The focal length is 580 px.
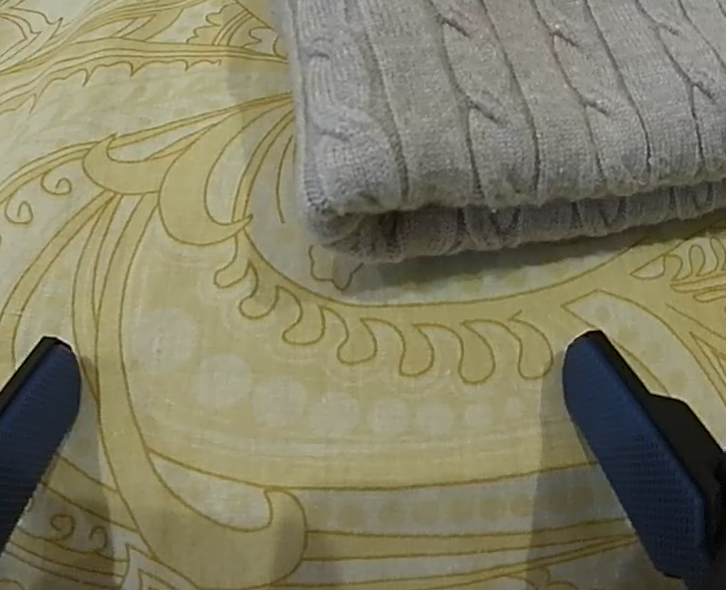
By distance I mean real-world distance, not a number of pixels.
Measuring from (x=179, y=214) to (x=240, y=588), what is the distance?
0.270 feet

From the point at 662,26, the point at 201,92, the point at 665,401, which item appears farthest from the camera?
the point at 201,92

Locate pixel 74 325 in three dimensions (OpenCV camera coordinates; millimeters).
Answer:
(-62, 9, 115)

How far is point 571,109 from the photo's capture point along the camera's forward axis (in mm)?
102

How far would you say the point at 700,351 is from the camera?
0.120 m

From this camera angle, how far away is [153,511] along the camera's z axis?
101 mm

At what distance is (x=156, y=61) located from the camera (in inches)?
5.77

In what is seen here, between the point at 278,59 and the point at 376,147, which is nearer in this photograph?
the point at 376,147

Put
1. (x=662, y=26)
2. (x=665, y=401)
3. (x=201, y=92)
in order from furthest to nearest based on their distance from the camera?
1. (x=201, y=92)
2. (x=662, y=26)
3. (x=665, y=401)

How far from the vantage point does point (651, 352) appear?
11.9 centimetres

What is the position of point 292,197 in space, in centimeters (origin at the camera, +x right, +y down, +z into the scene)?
(-1.6, -2.2, 13.0)

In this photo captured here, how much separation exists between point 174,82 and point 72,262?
0.190 ft

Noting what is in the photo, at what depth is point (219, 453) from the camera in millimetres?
106

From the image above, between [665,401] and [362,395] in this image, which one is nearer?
[665,401]

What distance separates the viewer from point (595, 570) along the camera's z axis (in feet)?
0.328

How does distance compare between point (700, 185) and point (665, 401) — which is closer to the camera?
point (665, 401)

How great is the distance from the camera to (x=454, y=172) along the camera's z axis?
3.81 inches

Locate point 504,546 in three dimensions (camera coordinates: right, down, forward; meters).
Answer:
(0.027, 0.049, 0.102)

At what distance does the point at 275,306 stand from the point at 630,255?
0.084 meters

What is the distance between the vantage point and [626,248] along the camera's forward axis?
0.429 ft

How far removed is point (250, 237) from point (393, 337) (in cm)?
3.8

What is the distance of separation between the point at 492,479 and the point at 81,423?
0.268ft

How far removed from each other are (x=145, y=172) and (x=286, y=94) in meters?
0.042
